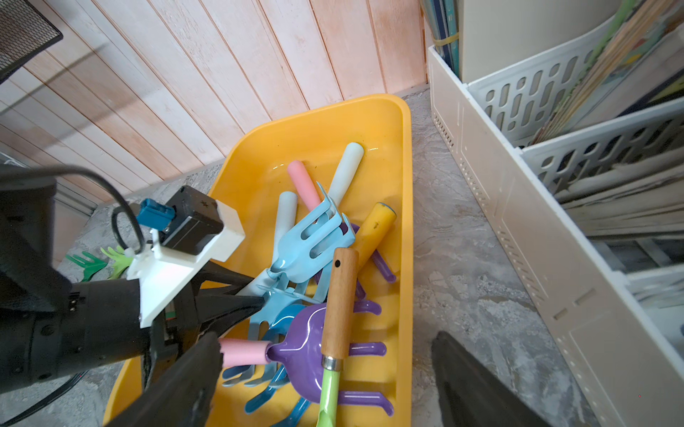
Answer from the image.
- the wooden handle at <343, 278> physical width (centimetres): 2
